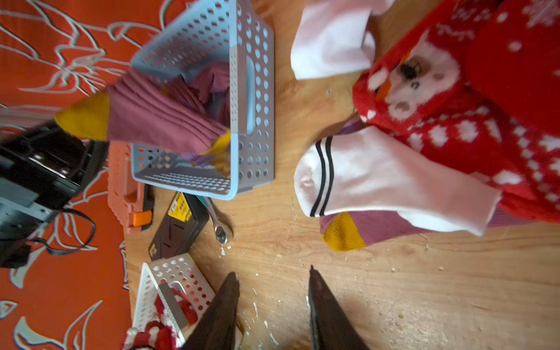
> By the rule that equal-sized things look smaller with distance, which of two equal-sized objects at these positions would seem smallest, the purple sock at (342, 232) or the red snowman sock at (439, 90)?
the purple sock
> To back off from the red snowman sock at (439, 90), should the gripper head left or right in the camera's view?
left
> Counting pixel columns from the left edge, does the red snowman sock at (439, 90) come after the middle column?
yes
